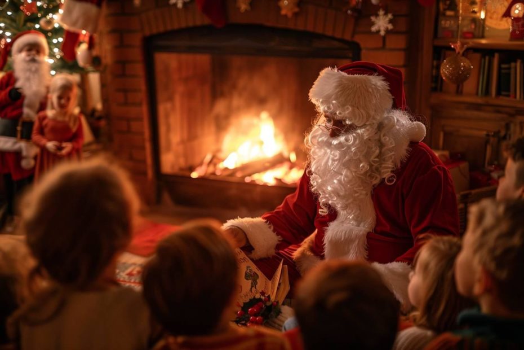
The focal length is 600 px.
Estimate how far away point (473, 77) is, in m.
3.20
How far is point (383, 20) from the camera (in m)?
3.24
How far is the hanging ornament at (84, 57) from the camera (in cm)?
384.0
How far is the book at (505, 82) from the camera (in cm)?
308.6
